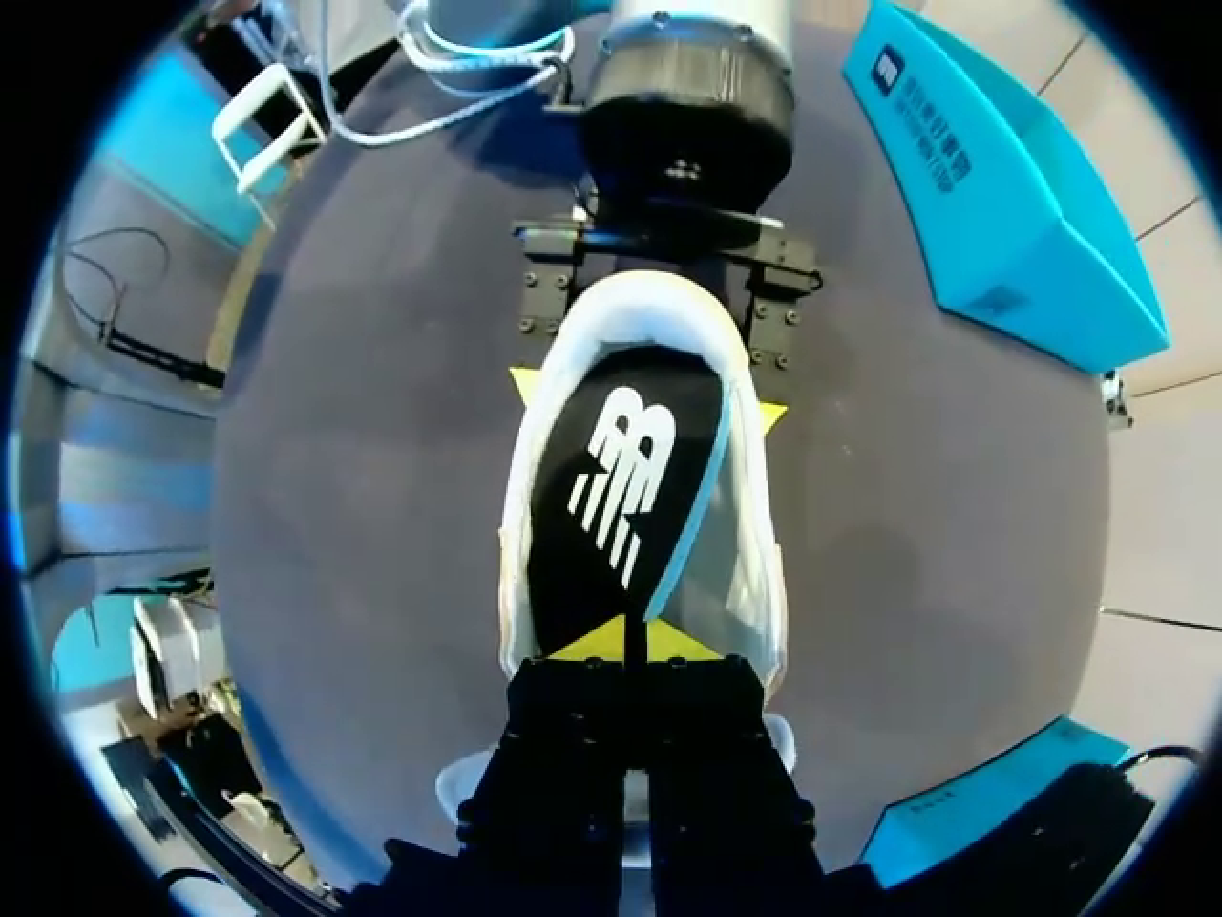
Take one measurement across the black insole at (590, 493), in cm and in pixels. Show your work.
Real size ~ 4.6 cm
Edges: (539, 473), (680, 530)
Size in pixels = sqrt((680 - 539)**2 + (530 - 473)**2) = 152 px
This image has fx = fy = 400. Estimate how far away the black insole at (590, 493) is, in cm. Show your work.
Depth = focal length * real size / size in pixels = 400 * 4.6 / 152 = 12.1 cm
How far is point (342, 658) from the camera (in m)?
0.213
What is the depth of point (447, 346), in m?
0.227
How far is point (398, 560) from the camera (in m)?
0.218
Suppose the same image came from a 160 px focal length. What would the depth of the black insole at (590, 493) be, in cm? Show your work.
Depth = focal length * real size / size in pixels = 160 * 4.6 / 152 = 4.8 cm
